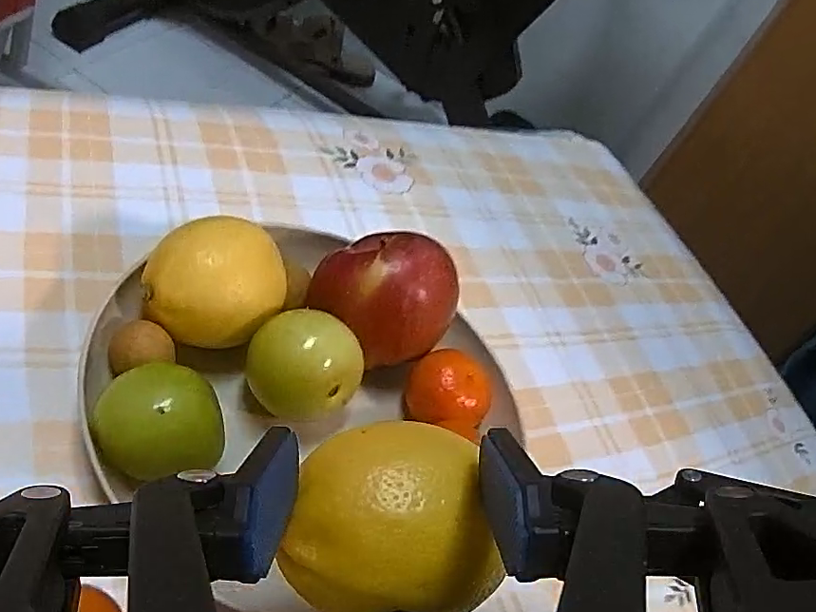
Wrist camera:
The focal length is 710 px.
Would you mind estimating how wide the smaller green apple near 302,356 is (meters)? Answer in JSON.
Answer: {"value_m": 0.047}
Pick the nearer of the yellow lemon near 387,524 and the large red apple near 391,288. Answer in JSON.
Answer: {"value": "yellow lemon"}
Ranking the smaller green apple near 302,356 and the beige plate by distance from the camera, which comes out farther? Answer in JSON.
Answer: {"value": "smaller green apple"}
